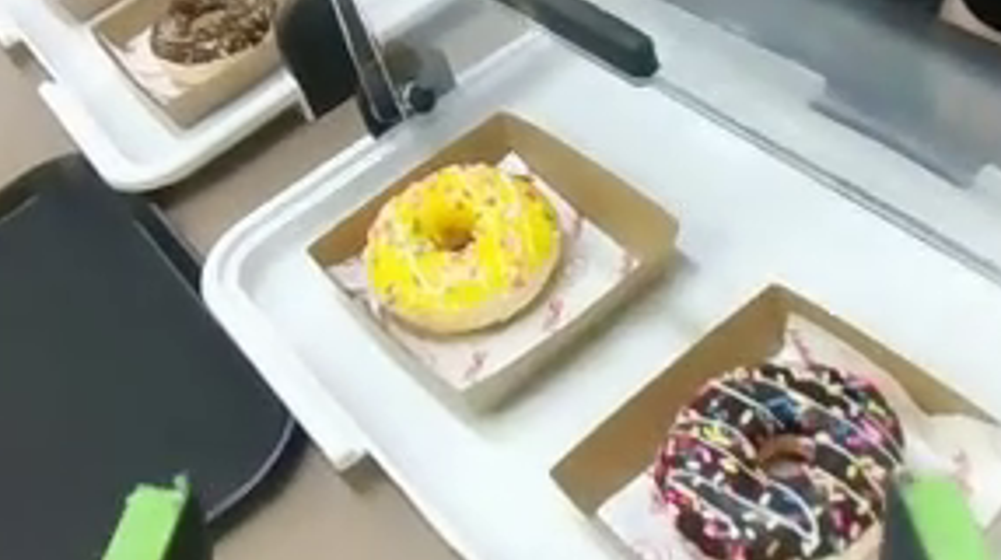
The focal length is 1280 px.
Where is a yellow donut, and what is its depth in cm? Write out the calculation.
Pixel: (467, 246)
Edge pixels: (369, 250), (561, 250)
Apparent size = 561 − 369 = 192 px
Physical size ≈ 9.2 cm
Distance = focal length × physical size ÷ apparent size = 1280 × 9.2 ÷ 192 = 61.3 cm
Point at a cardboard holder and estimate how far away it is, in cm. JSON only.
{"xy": [638, 222], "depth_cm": 56.0}
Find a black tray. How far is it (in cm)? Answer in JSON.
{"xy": [40, 369], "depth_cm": 69.3}
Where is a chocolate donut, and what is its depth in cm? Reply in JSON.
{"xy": [778, 467], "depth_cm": 43.8}
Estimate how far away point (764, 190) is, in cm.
58.0
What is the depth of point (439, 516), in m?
0.494
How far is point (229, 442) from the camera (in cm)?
59.8
